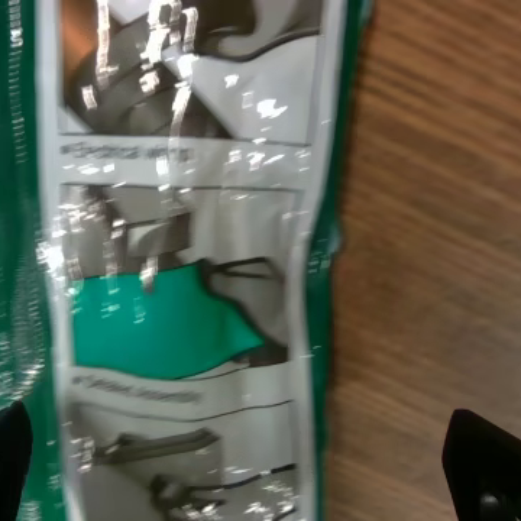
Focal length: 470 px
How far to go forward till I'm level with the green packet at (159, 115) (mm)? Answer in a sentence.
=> Looking down the gripper's axis, the fingertips are behind the green packet by 34 millimetres.
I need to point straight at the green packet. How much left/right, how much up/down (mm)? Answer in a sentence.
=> To aim the arm at the green packet, jog it 17 millimetres left and 57 millimetres up.
